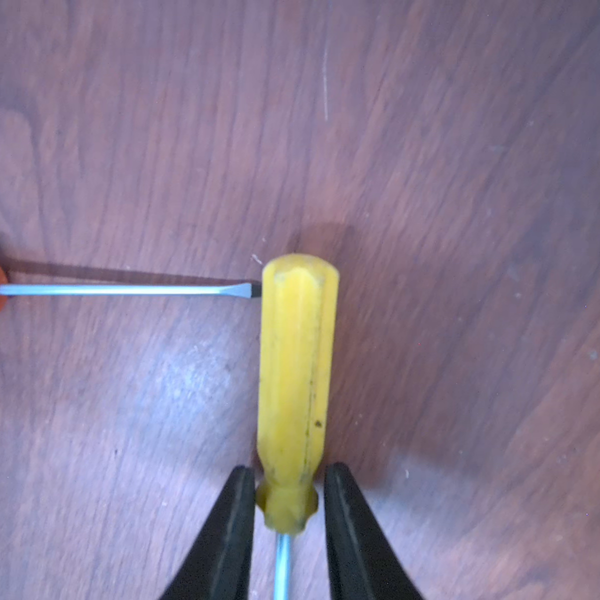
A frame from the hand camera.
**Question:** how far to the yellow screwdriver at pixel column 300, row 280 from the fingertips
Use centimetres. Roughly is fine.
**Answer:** 6

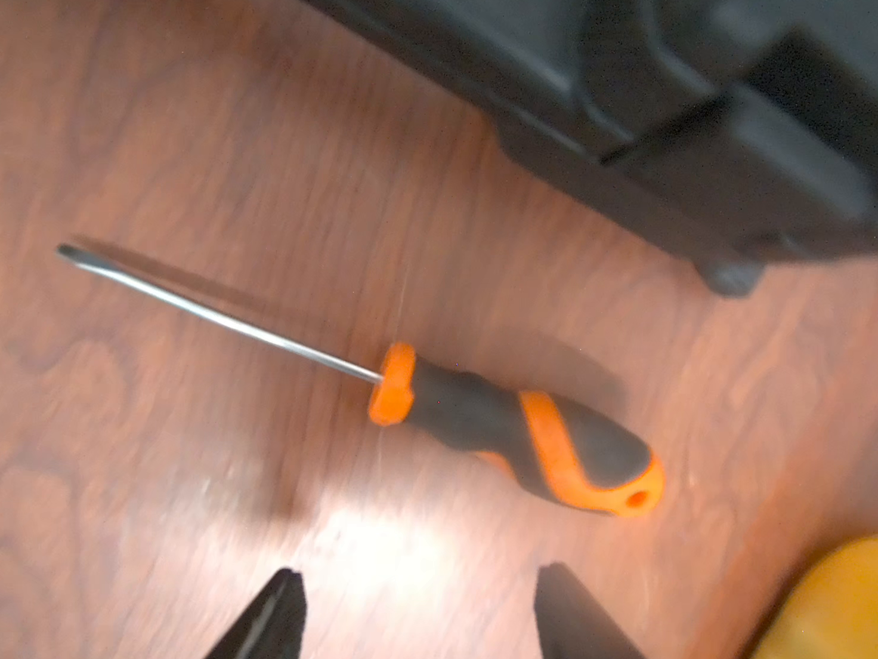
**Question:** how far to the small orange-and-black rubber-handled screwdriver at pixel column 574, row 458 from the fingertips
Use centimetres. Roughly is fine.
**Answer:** 5

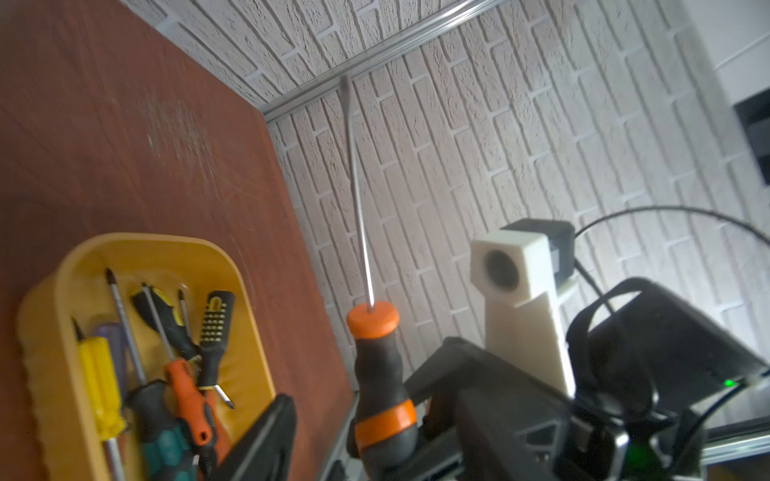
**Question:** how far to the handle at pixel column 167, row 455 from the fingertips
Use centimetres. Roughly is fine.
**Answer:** 24

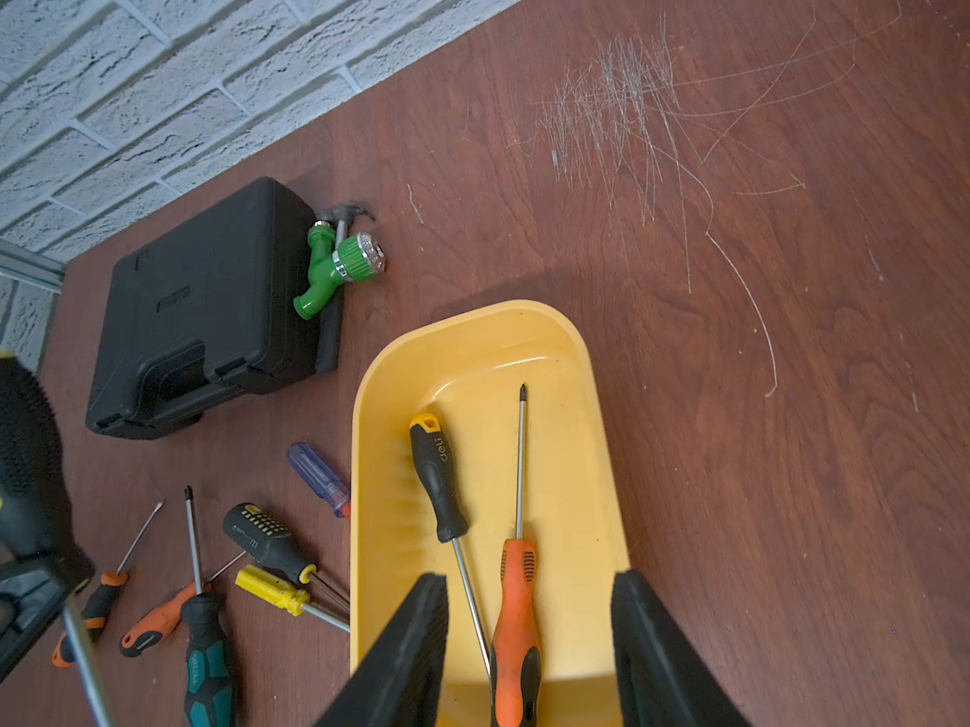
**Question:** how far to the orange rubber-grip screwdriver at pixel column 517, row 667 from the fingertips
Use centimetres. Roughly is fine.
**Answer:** 19

